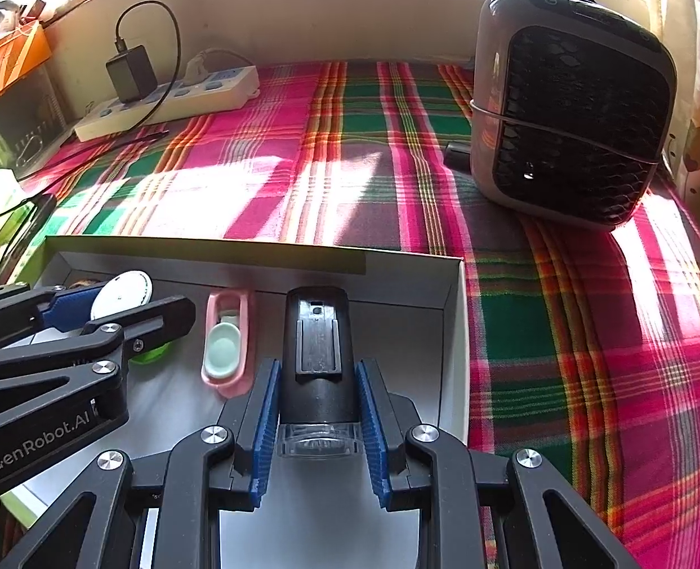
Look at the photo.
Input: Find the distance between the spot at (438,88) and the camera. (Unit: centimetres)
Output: 31.8
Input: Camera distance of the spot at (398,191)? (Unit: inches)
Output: 8.3
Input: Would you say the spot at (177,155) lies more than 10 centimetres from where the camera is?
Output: Yes.
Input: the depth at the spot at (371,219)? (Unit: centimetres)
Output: 19.5
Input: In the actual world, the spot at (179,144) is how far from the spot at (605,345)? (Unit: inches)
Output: 13.8
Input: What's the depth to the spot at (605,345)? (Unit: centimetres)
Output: 13.9
